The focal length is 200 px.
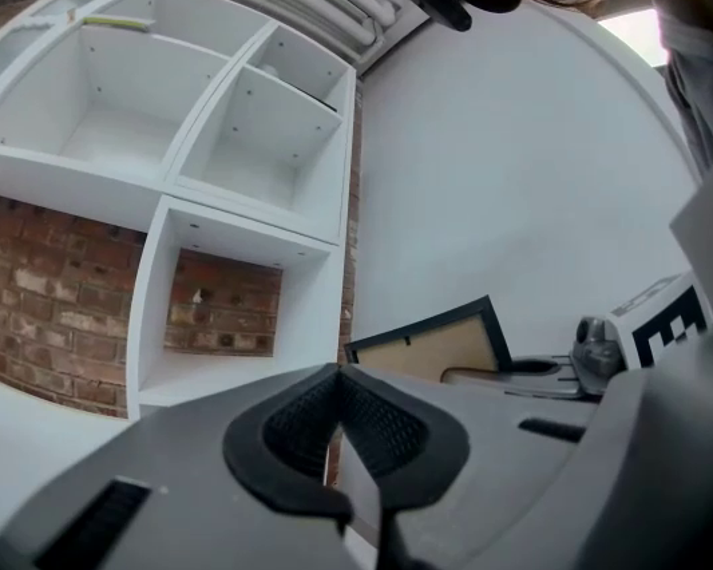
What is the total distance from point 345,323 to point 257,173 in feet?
1.885

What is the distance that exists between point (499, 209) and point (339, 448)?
37.88 inches

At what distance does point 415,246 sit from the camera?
2.043 feet

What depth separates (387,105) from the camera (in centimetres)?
81.5

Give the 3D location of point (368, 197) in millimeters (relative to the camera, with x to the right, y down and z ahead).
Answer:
(55, -371, 810)

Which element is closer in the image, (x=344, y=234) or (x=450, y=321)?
(x=450, y=321)

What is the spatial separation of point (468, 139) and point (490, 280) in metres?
0.450

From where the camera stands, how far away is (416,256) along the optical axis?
0.614 m

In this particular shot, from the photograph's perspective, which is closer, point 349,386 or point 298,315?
point 349,386

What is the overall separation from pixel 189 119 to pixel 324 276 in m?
0.331

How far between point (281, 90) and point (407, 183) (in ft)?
1.671

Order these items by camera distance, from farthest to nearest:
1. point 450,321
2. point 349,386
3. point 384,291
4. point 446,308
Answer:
1. point 384,291
2. point 446,308
3. point 450,321
4. point 349,386

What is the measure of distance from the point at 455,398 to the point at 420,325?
0.327 feet

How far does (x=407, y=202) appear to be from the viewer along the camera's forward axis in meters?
0.666

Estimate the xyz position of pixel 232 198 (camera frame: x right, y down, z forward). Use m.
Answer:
(-0.163, -0.113, 0.223)

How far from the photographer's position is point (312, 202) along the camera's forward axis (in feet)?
1.401

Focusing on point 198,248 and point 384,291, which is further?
point 384,291

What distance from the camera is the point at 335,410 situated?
0.102 m

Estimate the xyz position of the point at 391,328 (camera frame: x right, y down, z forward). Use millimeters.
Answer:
(112, 140, 641)

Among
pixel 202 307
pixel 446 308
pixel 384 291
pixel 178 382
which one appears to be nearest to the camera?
pixel 178 382

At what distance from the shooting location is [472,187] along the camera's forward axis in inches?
19.74

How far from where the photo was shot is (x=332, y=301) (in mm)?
341

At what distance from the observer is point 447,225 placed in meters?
0.552
